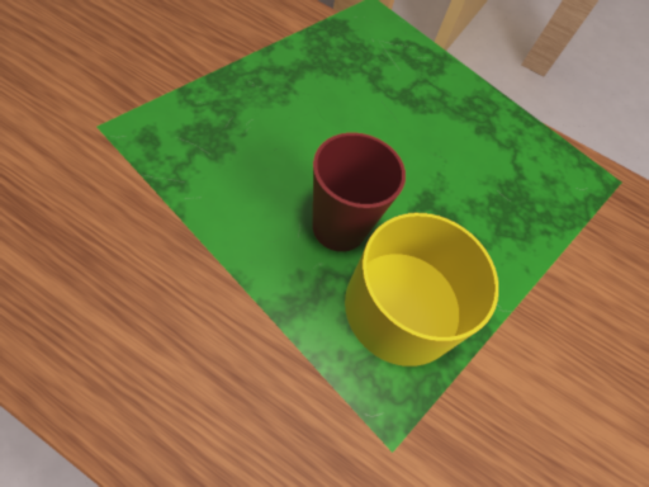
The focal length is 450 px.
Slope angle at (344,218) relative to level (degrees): 83
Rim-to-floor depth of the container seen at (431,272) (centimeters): 6
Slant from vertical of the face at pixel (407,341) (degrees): 0
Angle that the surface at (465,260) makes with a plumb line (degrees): 0
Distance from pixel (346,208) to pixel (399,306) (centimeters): 10
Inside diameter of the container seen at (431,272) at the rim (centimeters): 10
